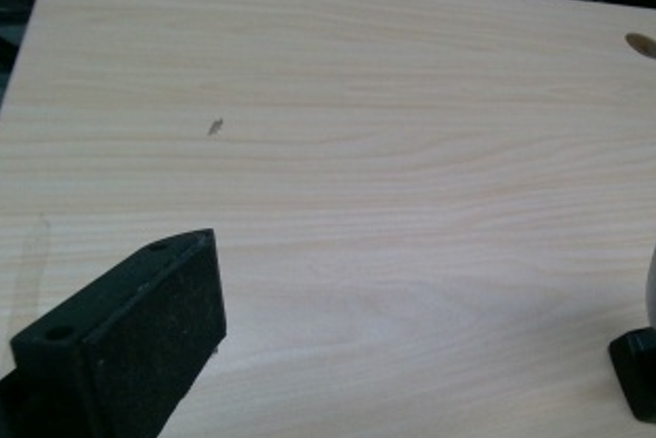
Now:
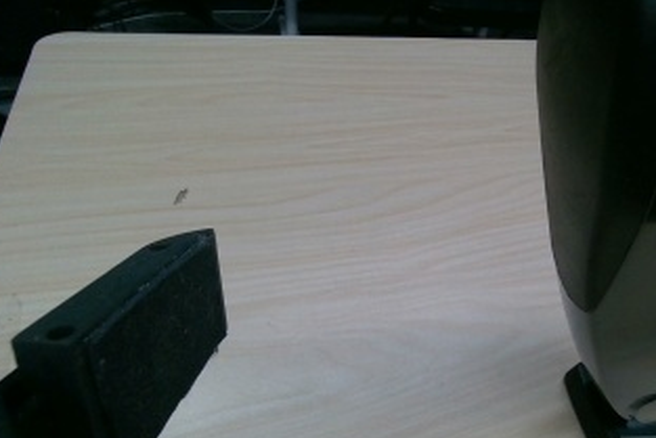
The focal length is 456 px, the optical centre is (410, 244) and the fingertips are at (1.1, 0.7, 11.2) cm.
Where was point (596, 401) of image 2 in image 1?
[649, 370]
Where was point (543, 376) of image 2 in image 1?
[588, 343]
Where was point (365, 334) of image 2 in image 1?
[410, 286]
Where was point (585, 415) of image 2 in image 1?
[630, 386]
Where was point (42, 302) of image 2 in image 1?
[72, 226]
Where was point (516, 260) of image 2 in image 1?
[562, 224]
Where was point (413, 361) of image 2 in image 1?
[459, 317]
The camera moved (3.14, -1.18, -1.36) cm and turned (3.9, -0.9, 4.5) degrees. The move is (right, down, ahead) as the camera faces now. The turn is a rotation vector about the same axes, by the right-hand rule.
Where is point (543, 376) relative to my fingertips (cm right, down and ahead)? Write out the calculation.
In image 1: (588, 343)
Lens distortion: small
With the camera's turn undone = (588, 343) rotated by (-3.9, 0.9, -4.5) degrees = (608, 362)
Parallax in x = 608 - 543 = 65 px
Pixels from centre = 608 - 410 = 198 px
Depth = (focal length * move right - pixels from centre * move ahead) / parallax = (456 * 3.14 - 198 * (-1.36)) / 65 = (1431.84 - (-269.28)) / 65 = 1701.12 / 65 = 26.2 cm
Right of the camera = (x - centre x) * depth / focal length = (543 - 410) * 26.2 / 456 = 7.6 cm
Down from the camera = (y - centre y) * depth / focal length = (376 - 244) * 26.2 / 456 = 7.6 cm
Offset = (right, down, depth) - fingertips = (7.6, 7.6, 26.2) - (1.1, 0.7, 11.2) = (6.5, 6.9, 15.0) cm
If I closed now, would that point be between the fingertips? no
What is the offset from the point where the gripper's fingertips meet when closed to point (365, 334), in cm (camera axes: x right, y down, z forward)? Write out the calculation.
In image 1: (410, 286)
Lens distortion: small
With the camera's turn undone = (410, 286) rotated by (-3.9, 0.9, -4.5) degrees = (422, 317)
Parallax in x = 422 - 365 = 57 px
Pixels from centre = 422 - 410 = 12 px
Depth = (focal length * move right - pixels from centre * move ahead) / parallax = (456 * 3.14 - 12 * (-1.36)) / 57 = (1431.84 - (-16.32)) / 57 = 1448.16 / 57 = 25.4 cm
Right of the camera = (x - centre x) * depth / focal length = (365 - 410) * 25.4 / 456 = -2.5 cm
Down from the camera = (y - centre y) * depth / focal length = (334 - 244) * 25.4 / 456 = 5.0 cm
Offset = (right, down, depth) - fingertips = (-2.5, 5.0, 25.4) - (1.1, 0.7, 11.2) = (-3.6, 4.3, 14.2) cm
If I closed now, would that point be between the fingertips? no
